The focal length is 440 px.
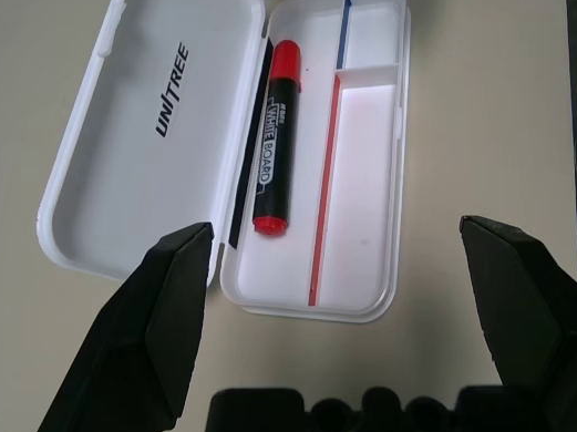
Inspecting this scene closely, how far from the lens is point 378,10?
263mm

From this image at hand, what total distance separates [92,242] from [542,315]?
0.532ft

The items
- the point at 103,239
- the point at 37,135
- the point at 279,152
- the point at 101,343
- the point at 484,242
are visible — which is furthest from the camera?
the point at 37,135

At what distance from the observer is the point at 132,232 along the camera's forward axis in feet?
0.643

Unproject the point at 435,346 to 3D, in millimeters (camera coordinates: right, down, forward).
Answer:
(64, 57, 188)

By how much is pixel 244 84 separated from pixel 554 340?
22.4 centimetres

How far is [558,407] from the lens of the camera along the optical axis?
7.7 centimetres

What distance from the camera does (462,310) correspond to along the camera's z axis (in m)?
0.189

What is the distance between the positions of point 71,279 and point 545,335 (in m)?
0.253

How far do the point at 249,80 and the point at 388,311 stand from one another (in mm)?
156

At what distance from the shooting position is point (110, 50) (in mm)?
183

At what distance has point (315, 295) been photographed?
0.213 metres

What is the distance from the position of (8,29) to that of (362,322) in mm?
382

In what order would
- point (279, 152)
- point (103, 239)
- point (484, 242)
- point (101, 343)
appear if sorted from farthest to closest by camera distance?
point (279, 152) > point (103, 239) > point (484, 242) > point (101, 343)

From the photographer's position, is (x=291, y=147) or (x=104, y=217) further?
(x=291, y=147)

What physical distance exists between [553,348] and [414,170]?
0.511 feet

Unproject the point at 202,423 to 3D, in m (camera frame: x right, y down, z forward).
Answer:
(-0.041, 0.098, 0.207)

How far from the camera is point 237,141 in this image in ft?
0.814

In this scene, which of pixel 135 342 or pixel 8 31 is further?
pixel 8 31

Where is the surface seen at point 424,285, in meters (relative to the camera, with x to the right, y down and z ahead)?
(0.063, 0.032, 0.199)

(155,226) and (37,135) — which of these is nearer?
(155,226)

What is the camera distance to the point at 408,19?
258 millimetres

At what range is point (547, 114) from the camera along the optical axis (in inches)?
8.26
